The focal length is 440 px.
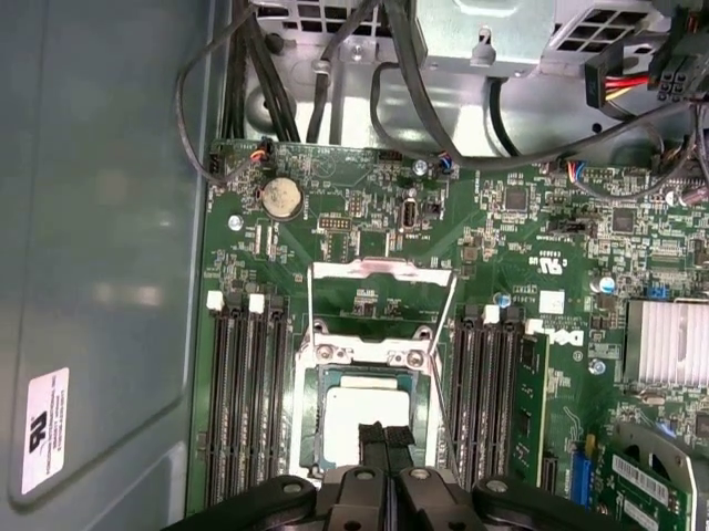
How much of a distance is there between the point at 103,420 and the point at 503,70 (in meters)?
0.187

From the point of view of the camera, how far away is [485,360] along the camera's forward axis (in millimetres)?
226

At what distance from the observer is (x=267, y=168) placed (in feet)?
0.753

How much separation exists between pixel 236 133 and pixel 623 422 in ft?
0.801

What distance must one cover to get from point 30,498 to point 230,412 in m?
0.112

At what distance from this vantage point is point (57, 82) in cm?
11.5

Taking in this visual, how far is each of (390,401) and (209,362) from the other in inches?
3.77

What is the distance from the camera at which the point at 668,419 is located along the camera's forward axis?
0.230 meters

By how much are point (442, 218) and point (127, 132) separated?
0.149 m

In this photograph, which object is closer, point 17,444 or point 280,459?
point 17,444

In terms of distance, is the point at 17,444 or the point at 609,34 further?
the point at 609,34

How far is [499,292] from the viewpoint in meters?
0.230

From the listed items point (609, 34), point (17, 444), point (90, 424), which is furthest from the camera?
point (609, 34)

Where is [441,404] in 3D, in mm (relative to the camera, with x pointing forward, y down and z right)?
(225, 69, 45)

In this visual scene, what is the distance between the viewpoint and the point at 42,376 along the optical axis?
117 millimetres

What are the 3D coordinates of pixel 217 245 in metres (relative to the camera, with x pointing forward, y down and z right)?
(0.229, -0.014, -0.072)

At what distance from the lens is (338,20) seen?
224mm

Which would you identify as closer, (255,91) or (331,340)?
(331,340)

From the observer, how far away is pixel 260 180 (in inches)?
9.04

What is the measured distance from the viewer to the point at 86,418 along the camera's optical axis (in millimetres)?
138

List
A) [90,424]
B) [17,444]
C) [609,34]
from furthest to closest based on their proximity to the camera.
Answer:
[609,34], [90,424], [17,444]

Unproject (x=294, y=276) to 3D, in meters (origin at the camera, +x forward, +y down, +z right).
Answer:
(0.229, 0.002, -0.032)
